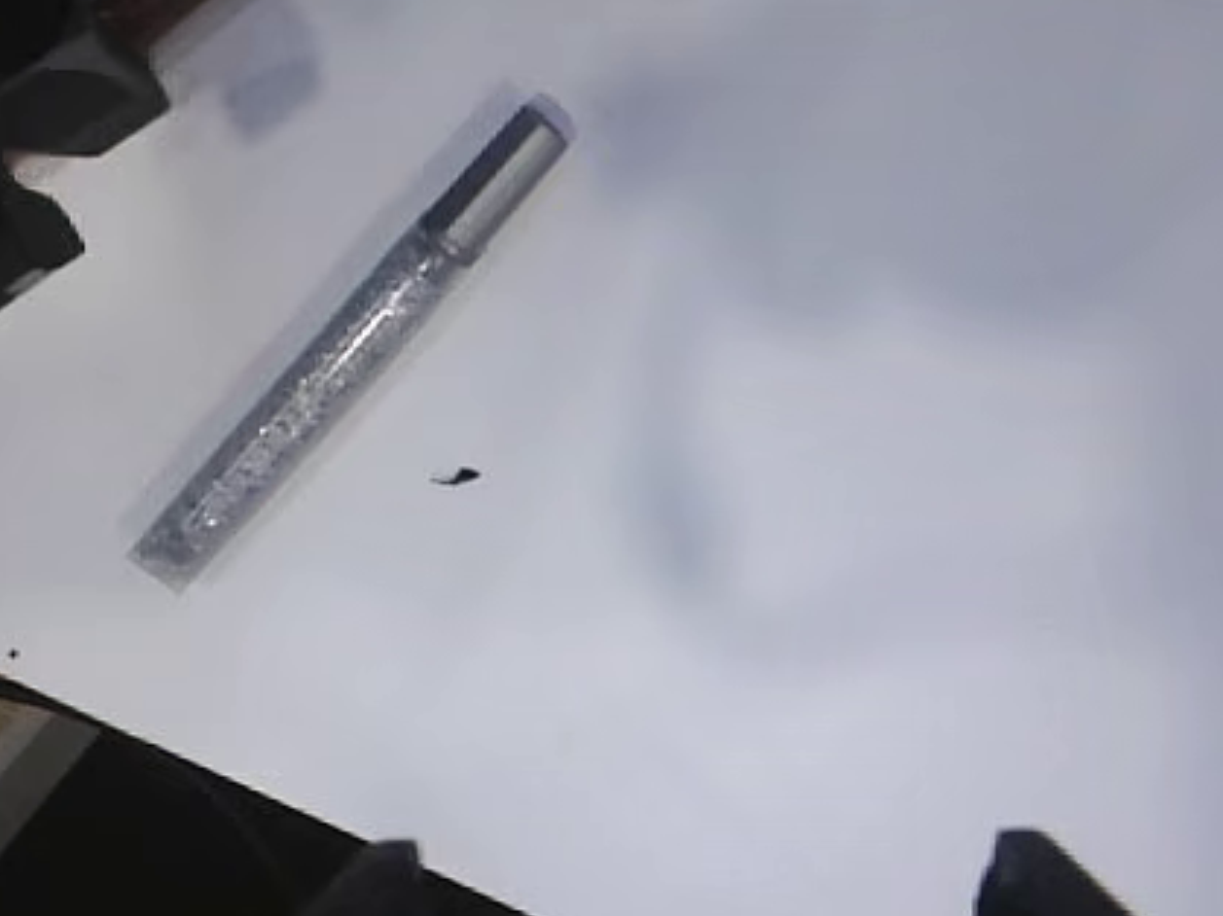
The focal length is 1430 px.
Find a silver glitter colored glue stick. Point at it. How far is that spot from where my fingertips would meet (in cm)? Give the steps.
Where the fingertips would meet: at (695, 876), depth: about 12.1 cm
Silver glitter colored glue stick: at (389, 307), depth: about 29.4 cm
Forward = object depth - fingertip depth = 29.4 - 12.1 = 17.3 cm
Right of the fingertips: about -6.4 cm
Down from the fingertips: about -8.1 cm
Total distance = sqrt(forward^2 + right^2 + down^2) = sqrt(17.3^2 + (-6.4)^2 + (-8.1)^2) = 20.1 cm
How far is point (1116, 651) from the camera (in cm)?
30.1
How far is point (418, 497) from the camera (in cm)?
31.2
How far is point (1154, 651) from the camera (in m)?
0.300
